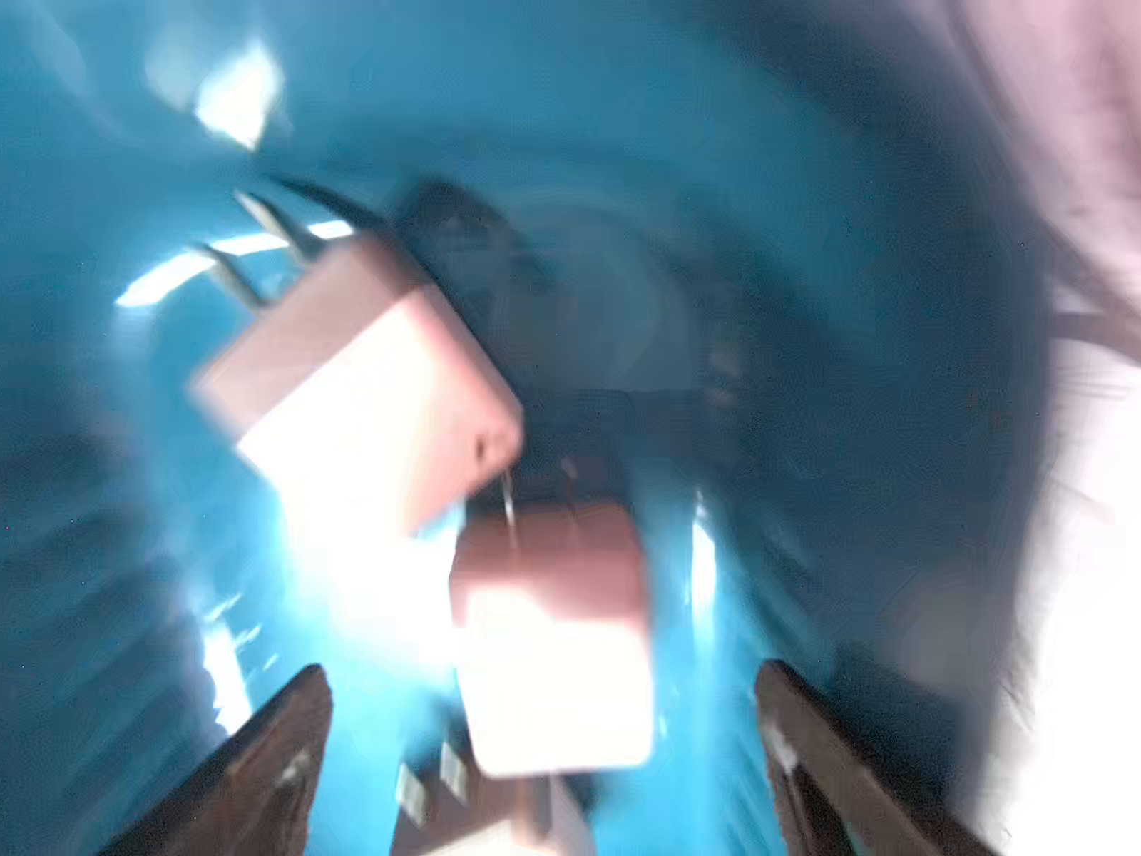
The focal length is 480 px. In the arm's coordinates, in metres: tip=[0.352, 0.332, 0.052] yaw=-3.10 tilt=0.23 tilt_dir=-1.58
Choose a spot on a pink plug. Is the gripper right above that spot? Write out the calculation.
Pink plug: at (556, 629)
Spot straight below the gripper: (548, 681)
Gap right in the image ≈ 0.001 m
Gap up in the image ≈ 0.012 m
Image right, in the arm's axes = (cos(yaw), sin(yaw)) = (cos(-3.10), sin(-3.10)) = (-0.999, -0.042)
Image up, in the arm's axes = (-sin(yaw), cos(yaw)) = (0.042, -0.999)
Move = gap right * image right + gap up * image up = 0.001 * (-0.999, -0.042) + 0.012 * (0.042, -0.999) = (0.000, -0.012) m
New position = tip + move = (0.352, 0.332) + (0.000, -0.012) = (0.352, 0.320) m
Distance to move = sqrt(0.000^2 + (-0.012)^2) = 0.012 m
Lined up (within 0.02 m)? 0.012 < 0.02, so yes
